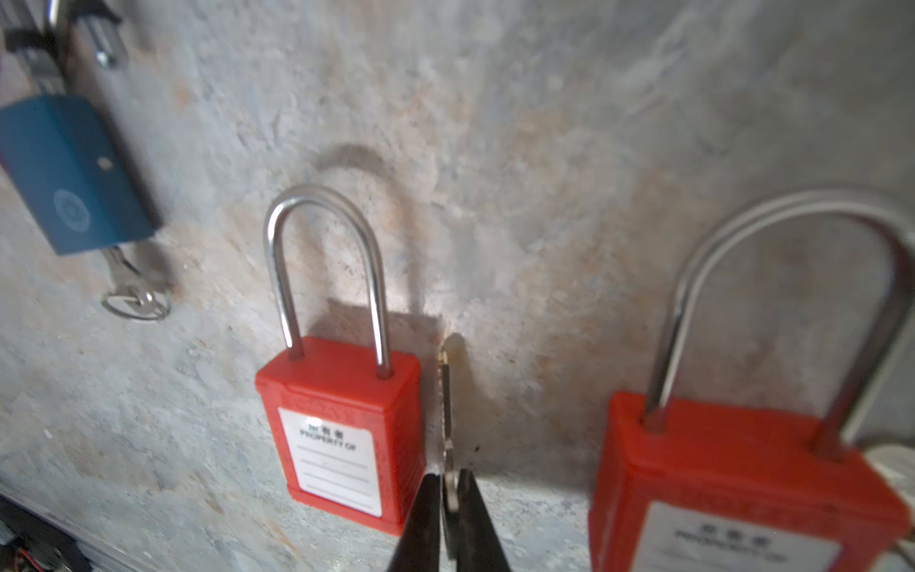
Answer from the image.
In the photo, do the fingertips sit to the right or to the left of the red padlock at 342,421? -> Right
What displacement of the silver key at 448,396, in camera-frame left/right, up/down and forward/back, would make it coincide with the red padlock at 342,421? (Unit: millimetres) -> Left 26 mm, down 4 mm, back 8 mm
